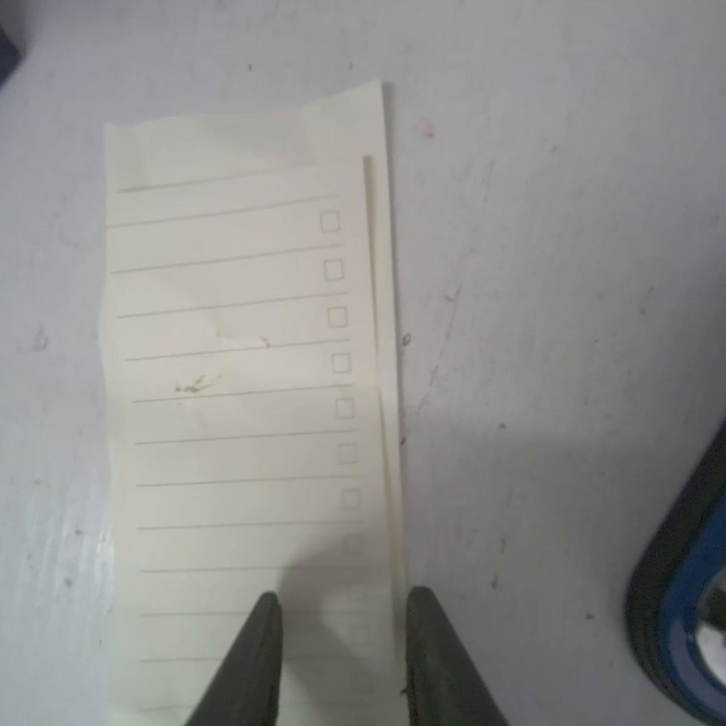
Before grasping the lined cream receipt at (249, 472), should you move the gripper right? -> No
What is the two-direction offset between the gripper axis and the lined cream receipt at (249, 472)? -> Left 20 mm / up 24 mm
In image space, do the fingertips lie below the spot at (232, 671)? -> No
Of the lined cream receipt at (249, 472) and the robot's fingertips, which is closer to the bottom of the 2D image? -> The robot's fingertips
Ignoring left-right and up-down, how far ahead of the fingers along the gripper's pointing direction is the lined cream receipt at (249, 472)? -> 16 mm
